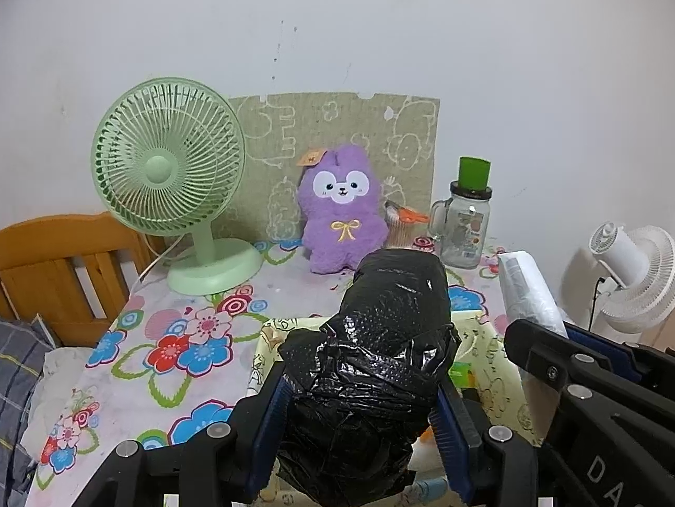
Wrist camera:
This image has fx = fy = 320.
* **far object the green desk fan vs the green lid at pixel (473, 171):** The green lid
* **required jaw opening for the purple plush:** 12 centimetres
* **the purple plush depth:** 50 centimetres
